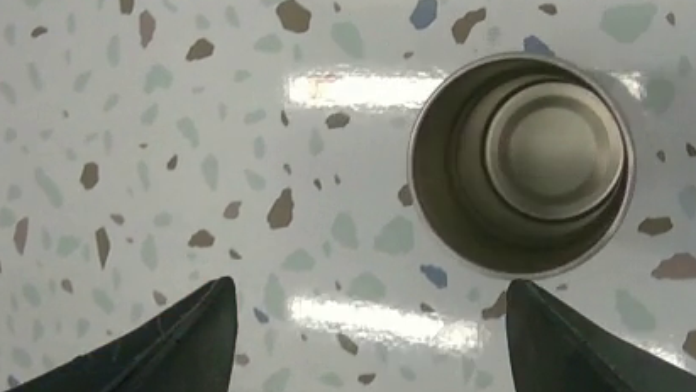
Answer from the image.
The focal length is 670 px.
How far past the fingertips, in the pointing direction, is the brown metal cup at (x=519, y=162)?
approx. 0.114 metres
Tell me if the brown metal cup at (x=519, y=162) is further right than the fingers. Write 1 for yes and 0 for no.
1
